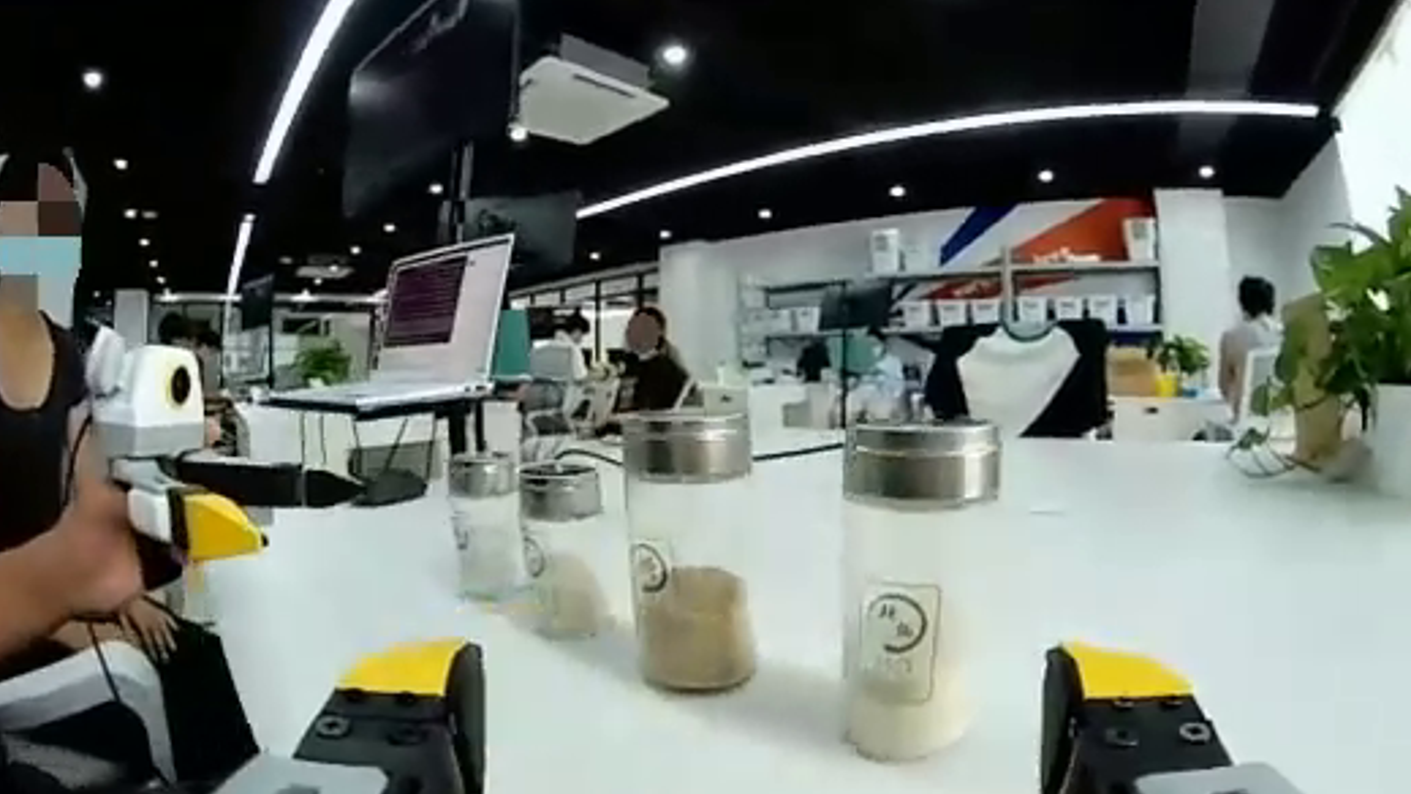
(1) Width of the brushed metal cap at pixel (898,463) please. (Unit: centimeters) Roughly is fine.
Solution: It's about 2 centimeters across.
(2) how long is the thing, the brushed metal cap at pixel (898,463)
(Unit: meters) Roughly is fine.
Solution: 0.05 meters end to end.
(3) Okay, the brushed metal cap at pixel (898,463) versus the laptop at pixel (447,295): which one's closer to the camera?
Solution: Should be the brushed metal cap.
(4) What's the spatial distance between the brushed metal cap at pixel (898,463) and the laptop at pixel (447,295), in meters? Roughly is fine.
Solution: About 0.91 meters apart.
